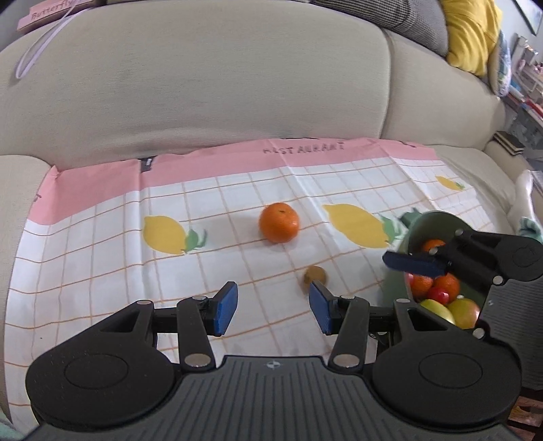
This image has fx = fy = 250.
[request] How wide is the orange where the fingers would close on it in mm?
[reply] about 47 mm
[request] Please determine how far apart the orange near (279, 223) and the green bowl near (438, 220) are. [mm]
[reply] about 200 mm
